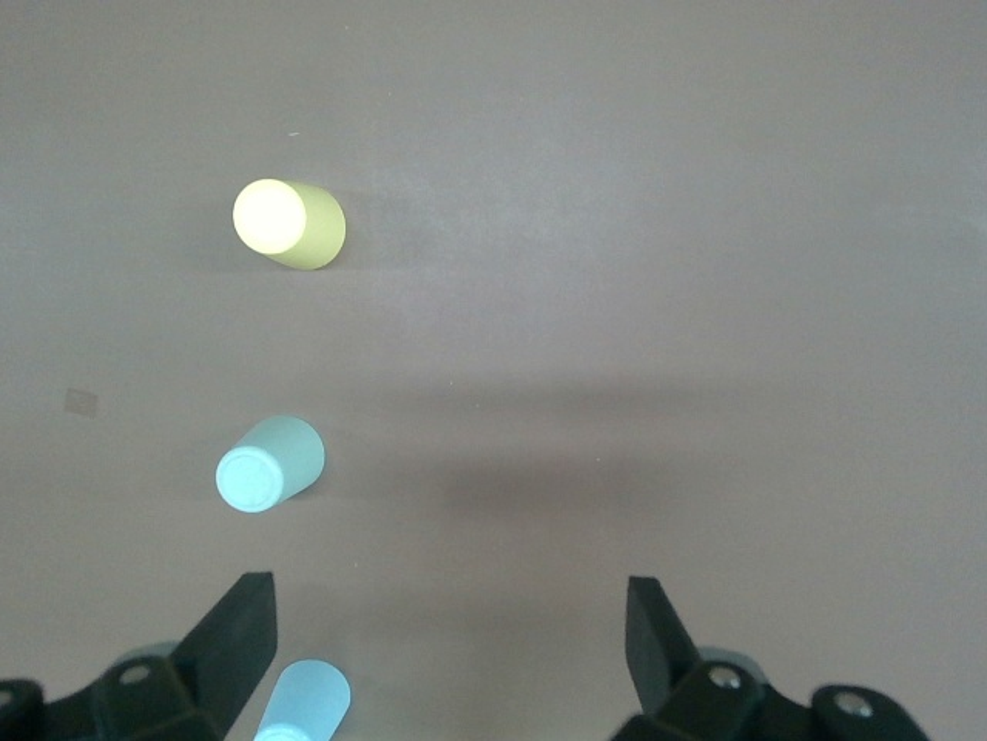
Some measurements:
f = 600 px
Work out how far the gripper fingertips are from the light blue cup at [275, 462]. Answer in centimetres. Answer in JSON.
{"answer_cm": 35.9}
